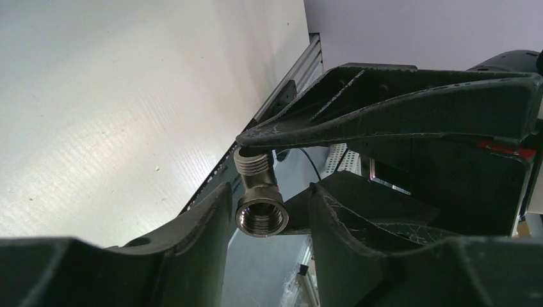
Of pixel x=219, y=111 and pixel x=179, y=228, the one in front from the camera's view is pixel x=179, y=228.
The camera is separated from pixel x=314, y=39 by seventy-one centimetres.
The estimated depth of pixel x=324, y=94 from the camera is sixteen centimetres.
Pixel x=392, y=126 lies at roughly twelve centimetres from the camera.
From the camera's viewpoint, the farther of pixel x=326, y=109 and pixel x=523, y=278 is pixel x=326, y=109.
